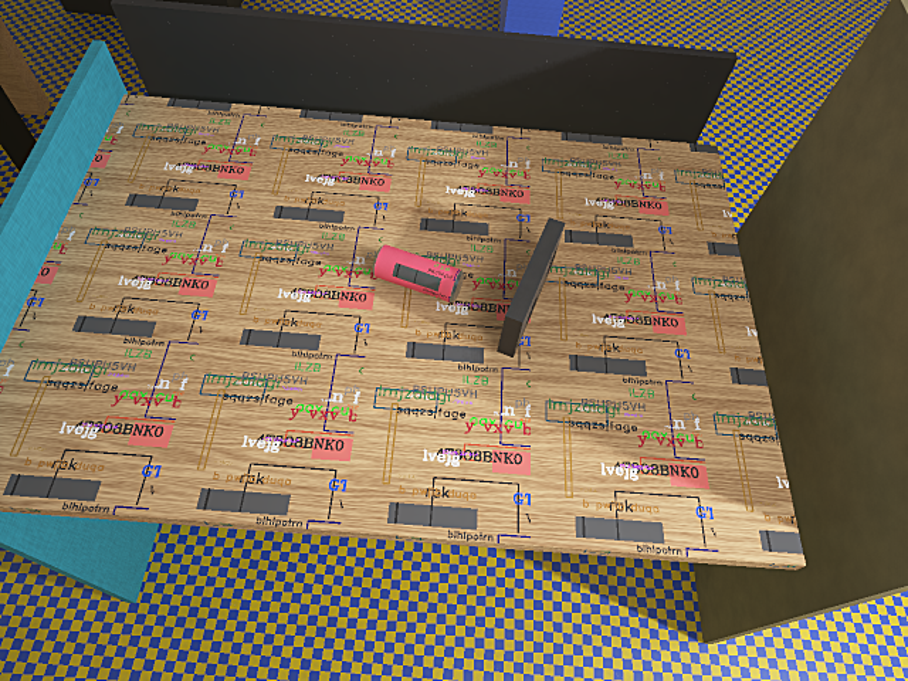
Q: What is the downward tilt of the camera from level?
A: About 59°
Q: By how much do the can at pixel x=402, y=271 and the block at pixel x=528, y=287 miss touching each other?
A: About 0.09 m
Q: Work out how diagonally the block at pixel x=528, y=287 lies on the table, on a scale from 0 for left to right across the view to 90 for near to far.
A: About 68°
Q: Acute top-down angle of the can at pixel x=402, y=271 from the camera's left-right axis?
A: About 20°
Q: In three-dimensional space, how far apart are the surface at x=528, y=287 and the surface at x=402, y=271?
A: About 0.20 m
